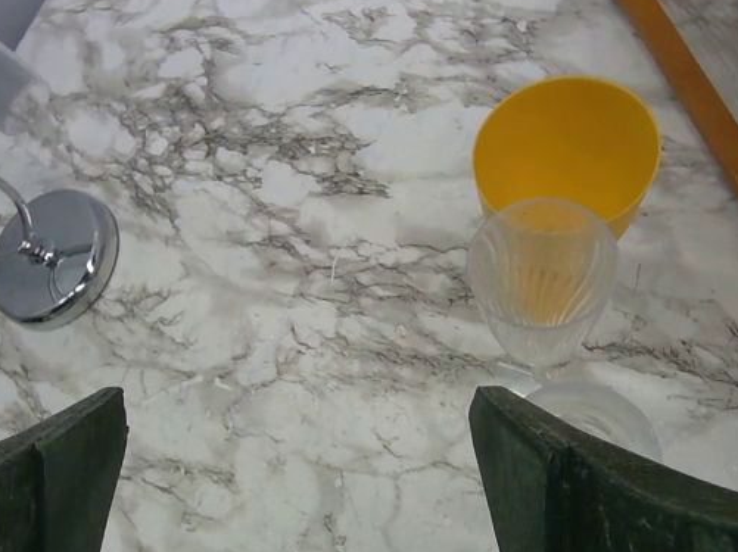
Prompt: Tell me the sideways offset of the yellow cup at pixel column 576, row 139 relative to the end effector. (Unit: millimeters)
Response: Right 138 mm

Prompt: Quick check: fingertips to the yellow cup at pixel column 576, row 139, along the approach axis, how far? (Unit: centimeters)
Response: 17.7 cm

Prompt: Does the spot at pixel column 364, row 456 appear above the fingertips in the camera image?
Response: No

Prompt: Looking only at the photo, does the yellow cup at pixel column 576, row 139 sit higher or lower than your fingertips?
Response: Higher

